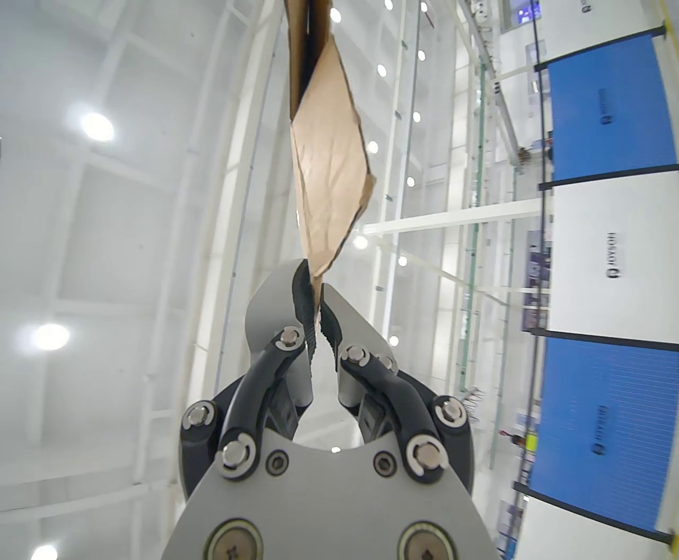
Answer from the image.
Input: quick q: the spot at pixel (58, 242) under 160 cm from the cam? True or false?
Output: False
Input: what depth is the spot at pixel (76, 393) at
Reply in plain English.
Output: About 280 cm from the camera.
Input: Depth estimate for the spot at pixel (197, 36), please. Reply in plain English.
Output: The depth is 394 cm.
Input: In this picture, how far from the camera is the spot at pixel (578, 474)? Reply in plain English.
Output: That's 177 cm.
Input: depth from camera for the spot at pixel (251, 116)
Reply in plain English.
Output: It's 423 cm away.
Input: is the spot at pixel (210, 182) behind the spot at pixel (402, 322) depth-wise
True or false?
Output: False
